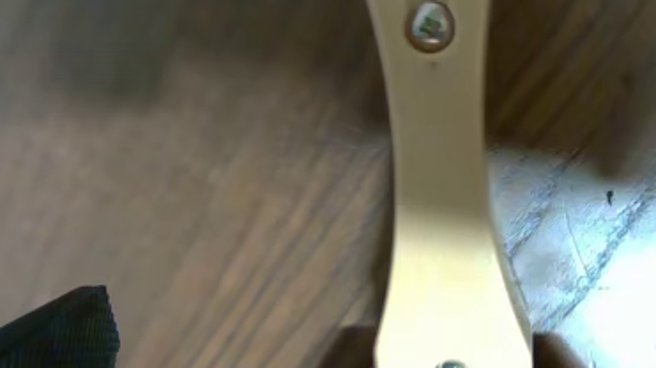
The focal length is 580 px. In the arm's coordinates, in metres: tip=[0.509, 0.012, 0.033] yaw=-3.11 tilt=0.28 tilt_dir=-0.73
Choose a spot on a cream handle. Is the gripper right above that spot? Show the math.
Cream handle: pixel (453, 322)
Where the gripper would land: (407, 267)
Offset right in the image ≈ 0.011 m
Offset up in the image ≈ -0.011 m
Image right, in the arm's axes = (cos(yaw), sin(yaw)) = (cos(-3.11), sin(-3.11)) = (-1.000, -0.032)
Image up, in the arm's axes = (-sin(yaw), cos(yaw)) = (0.032, -1.000)
Move = offset right * image right + offset up * image up = 0.011 * (-1.000, -0.032) + (-0.011) * (0.032, -1.000) = (-0.011, 0.011) m
New position = tip + move = (0.509, 0.012) + (-0.011, 0.011) = (0.498, 0.023) m
Distance to move = sqrt((-0.011)^2 + 0.011^2) = 0.016 m
Lined up (within 0.02 m)? 0.016 < 0.02, so yes
